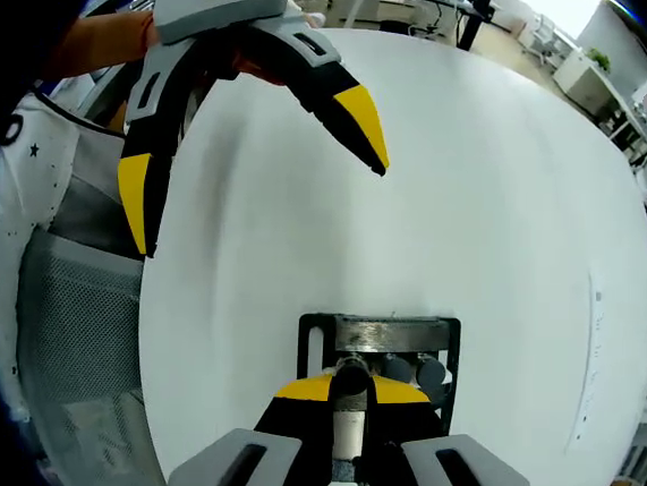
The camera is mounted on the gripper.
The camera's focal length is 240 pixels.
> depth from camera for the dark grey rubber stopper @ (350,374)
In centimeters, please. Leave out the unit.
10.2
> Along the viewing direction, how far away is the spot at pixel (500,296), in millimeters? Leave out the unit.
181
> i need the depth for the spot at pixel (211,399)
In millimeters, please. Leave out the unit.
170
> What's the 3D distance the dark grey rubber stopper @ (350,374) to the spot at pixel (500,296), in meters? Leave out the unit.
0.176
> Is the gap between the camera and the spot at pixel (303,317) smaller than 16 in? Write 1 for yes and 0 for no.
1
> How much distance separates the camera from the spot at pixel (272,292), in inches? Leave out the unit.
7.7
